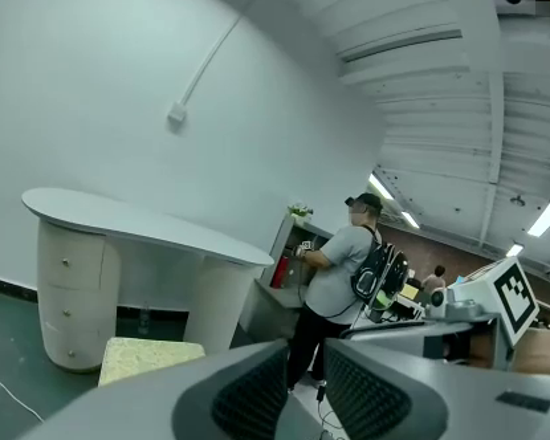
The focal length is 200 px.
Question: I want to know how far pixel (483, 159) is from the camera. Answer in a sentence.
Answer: That's 1.60 m.

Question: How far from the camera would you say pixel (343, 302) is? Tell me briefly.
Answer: Approximately 1.14 m.

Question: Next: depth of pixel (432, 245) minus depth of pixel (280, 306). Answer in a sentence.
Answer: I'd say 2.41 m.

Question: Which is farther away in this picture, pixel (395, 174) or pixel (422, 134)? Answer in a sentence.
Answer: Pixel (395, 174) is the farther one.

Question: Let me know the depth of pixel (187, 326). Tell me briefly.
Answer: Close to 1.02 m.

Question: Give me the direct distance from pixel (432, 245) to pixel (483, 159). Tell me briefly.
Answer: ~2.94 m

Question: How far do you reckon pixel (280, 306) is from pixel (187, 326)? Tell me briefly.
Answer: About 0.69 m, straight-line.

